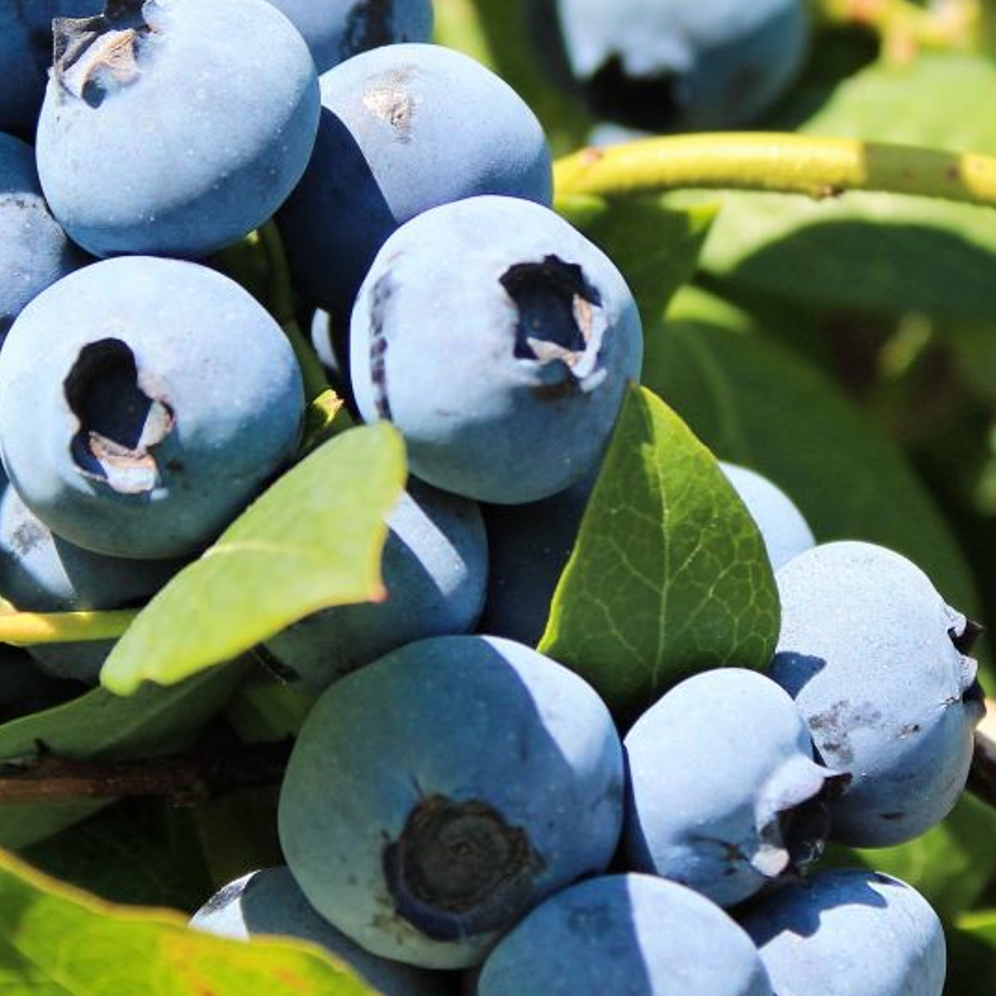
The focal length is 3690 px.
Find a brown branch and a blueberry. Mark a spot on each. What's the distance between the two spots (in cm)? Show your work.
Brown branch: at (2, 785), depth ≈ 17.3 cm
Blueberry: at (447, 796), depth ≈ 15.9 cm
Gap in the image plane ≈ 2.1 cm
Depth gap = 17.3 - 15.9 = 1.4 cm
Straight-line distance = sqrt(gap in the image plane^2 + depth gap^2) = sqrt(2.1^2 + 1.4^2) = 2.5 cm
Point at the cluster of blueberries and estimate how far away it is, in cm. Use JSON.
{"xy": [496, 423], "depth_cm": 16.1}
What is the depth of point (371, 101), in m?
0.172
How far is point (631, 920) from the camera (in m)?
0.159
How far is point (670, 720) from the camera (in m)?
0.163
